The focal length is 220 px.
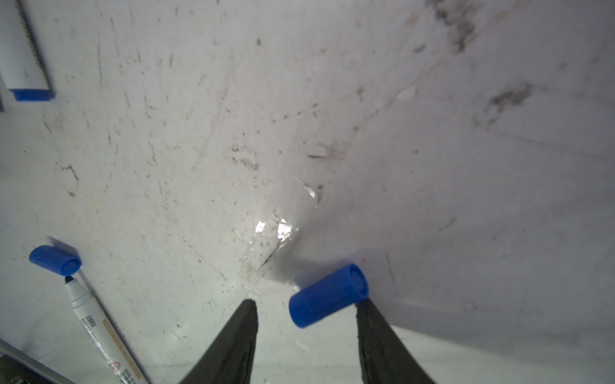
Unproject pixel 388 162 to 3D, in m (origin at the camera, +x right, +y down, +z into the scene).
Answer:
(0.029, -0.007, 0.073)

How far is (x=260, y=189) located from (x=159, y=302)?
122 millimetres

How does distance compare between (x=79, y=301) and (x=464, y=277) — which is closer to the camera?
(x=464, y=277)

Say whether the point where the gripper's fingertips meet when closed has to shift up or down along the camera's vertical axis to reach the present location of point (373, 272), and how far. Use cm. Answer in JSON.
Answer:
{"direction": "up", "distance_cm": 1.7}

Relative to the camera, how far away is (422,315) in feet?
0.287

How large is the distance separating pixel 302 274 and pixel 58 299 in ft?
0.867

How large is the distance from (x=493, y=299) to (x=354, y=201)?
58 millimetres

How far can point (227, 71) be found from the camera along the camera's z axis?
81 millimetres

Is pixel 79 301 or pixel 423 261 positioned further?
pixel 79 301

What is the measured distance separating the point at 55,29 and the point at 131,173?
2.73 inches

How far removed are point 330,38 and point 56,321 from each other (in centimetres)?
35.7

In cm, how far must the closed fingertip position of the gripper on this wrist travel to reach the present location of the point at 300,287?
1.0

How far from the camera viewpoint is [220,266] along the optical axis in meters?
0.116

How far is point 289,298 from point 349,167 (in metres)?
0.071

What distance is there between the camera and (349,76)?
0.069 metres

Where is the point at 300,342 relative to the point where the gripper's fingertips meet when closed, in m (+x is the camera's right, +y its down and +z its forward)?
(-0.001, 0.028, 0.021)

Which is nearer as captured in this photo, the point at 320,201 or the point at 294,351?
the point at 320,201

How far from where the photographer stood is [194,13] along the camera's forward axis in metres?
0.078

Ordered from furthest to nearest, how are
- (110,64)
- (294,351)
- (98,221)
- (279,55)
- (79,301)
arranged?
(79,301) > (98,221) > (294,351) > (110,64) > (279,55)

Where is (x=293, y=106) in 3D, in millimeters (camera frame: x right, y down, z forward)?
(-4, -27, 78)

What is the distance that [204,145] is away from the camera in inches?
3.73

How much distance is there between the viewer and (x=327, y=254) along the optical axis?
3.66 inches

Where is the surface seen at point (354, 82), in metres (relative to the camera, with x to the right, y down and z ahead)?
(0.016, -0.031, 0.069)

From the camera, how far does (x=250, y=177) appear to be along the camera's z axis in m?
0.093

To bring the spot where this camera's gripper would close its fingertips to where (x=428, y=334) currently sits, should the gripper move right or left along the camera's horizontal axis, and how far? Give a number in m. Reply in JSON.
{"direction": "right", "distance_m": 0.053}

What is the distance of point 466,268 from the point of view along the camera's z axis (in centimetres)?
7.6

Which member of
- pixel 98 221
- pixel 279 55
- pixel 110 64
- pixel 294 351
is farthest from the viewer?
pixel 98 221
